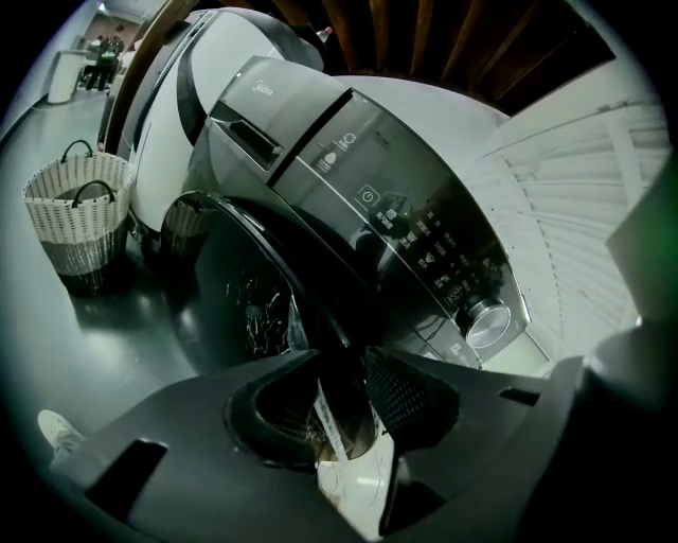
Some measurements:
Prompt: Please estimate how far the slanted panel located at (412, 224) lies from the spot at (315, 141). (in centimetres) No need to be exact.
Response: 12 cm.

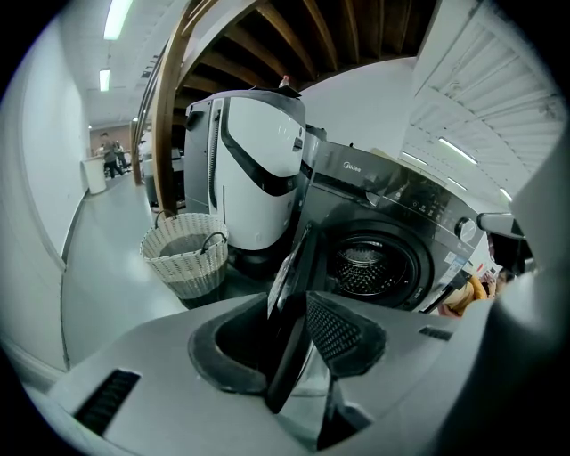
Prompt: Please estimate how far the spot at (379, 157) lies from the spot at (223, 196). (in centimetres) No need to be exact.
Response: 66 cm.

